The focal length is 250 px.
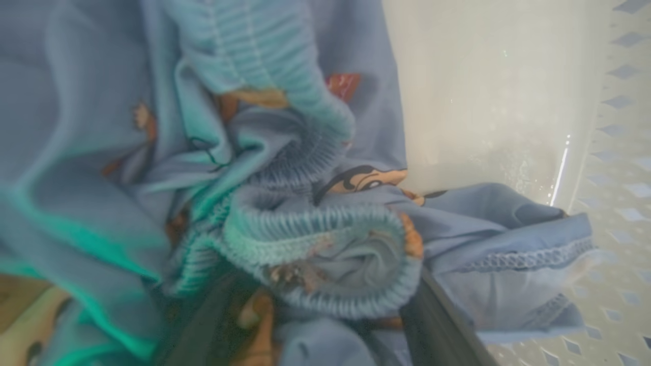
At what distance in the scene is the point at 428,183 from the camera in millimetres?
114

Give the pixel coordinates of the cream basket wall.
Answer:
(483, 102)

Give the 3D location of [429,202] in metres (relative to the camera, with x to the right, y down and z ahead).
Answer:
(0.045, 0.003, 0.109)

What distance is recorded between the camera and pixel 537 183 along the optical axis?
0.120 metres

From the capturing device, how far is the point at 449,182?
117 millimetres

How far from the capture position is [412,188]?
0.370ft

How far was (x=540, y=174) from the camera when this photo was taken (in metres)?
0.119

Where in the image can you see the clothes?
[304, 223]

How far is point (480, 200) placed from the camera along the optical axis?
109 mm

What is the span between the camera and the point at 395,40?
0.093m

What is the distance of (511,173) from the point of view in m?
0.120
